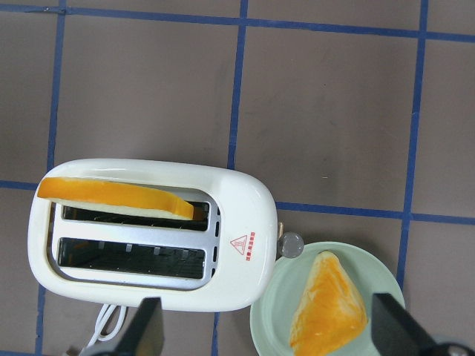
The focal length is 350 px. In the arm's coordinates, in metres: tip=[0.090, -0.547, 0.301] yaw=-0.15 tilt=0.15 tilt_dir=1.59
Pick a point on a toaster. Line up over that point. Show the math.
Toaster: pixel (208, 262)
Going straight down, the gripper lands at: (257, 250)
Error right in the picture ≈ -0.043 m
Error up in the picture ≈ -0.011 m
Picture right, in the arm's axes = (cos(yaw), sin(yaw)) = (cos(-0.15), sin(-0.15)) = (0.989, -0.149)
Picture up, in the arm's axes = (-sin(yaw), cos(yaw)) = (0.149, 0.989)
Move = error right × picture right + error up × picture up = -0.043 × (0.989, -0.149) + (-0.011) × (0.149, 0.989) = (-0.044, -0.004) m
Goal = tip + move = (0.090, -0.547) + (-0.044, -0.004) = (0.046, -0.551) m
Distance to move = √((-0.044)² + (-0.004)²) = 0.044 m
Lined up already (within 0.02 m)? 0.044 ≥ 0.02, so no
